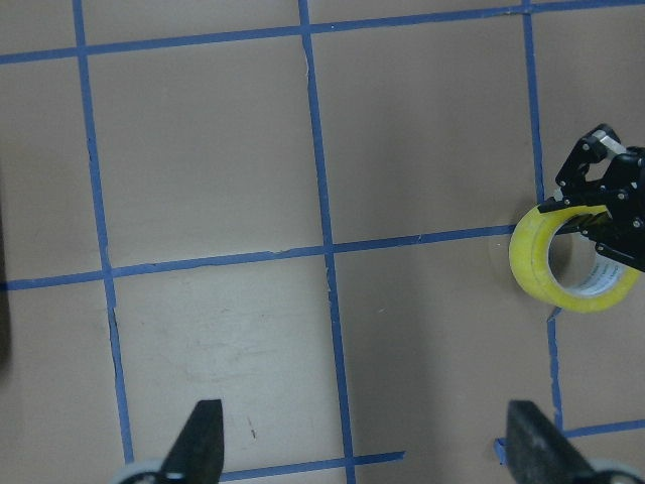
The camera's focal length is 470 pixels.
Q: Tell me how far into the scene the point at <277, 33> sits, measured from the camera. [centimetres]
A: Around 50.0 centimeters.
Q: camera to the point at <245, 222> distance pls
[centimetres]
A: Around 50.7 centimeters.
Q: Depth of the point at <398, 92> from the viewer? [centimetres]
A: The depth is 50.7 centimeters.
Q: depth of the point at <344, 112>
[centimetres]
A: It's roughly 50.6 centimeters from the lens.
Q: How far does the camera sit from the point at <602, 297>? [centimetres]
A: Looks like 46.3 centimeters.
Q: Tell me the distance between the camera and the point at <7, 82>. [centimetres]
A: Looks like 49.1 centimeters.
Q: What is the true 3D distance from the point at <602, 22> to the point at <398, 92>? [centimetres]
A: My estimate is 23.9 centimeters.
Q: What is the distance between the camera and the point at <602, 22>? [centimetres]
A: Maybe 51.3 centimeters.
